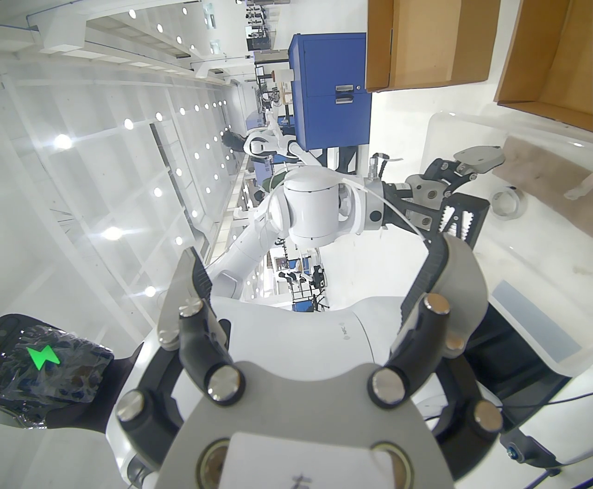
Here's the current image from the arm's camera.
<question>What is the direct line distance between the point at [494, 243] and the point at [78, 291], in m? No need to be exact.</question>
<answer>4.3 m</answer>
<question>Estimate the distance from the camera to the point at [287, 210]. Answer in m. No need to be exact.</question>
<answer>0.3 m</answer>
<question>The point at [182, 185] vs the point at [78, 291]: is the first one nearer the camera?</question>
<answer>no</answer>
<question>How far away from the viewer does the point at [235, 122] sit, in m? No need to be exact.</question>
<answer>6.3 m</answer>
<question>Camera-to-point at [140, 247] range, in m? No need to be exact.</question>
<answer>4.0 m</answer>
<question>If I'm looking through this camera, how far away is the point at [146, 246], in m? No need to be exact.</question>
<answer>4.2 m</answer>
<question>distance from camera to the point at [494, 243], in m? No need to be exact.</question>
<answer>0.4 m</answer>
